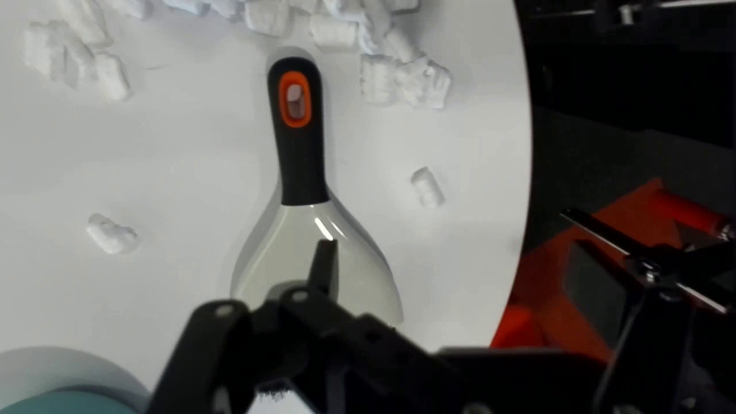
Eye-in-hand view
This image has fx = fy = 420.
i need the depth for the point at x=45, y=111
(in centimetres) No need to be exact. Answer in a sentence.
It's 29 cm away.
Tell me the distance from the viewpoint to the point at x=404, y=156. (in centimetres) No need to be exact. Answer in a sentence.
I'd estimate 33 cm.
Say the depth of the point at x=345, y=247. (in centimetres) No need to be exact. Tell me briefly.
Somewhere near 35 cm.
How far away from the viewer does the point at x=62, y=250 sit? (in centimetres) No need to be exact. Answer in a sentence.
The camera is 33 cm from the point at x=62, y=250.
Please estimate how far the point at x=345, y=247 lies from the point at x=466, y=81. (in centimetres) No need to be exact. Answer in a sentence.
They're about 16 cm apart.
